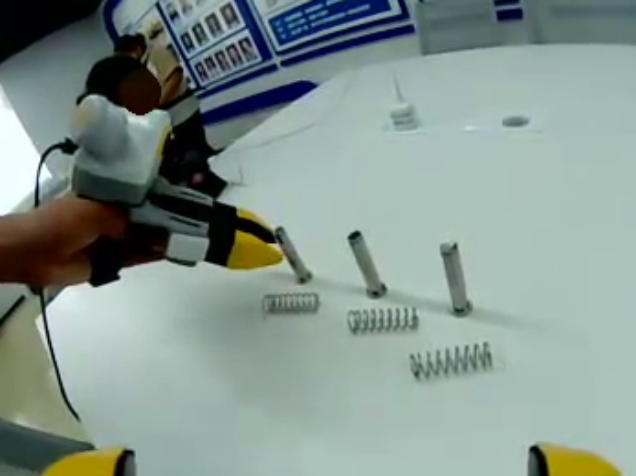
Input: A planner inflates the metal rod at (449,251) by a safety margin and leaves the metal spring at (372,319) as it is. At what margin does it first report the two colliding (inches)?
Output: 1
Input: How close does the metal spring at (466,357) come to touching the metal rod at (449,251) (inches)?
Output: 1
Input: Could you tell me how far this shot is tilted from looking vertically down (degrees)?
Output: 60
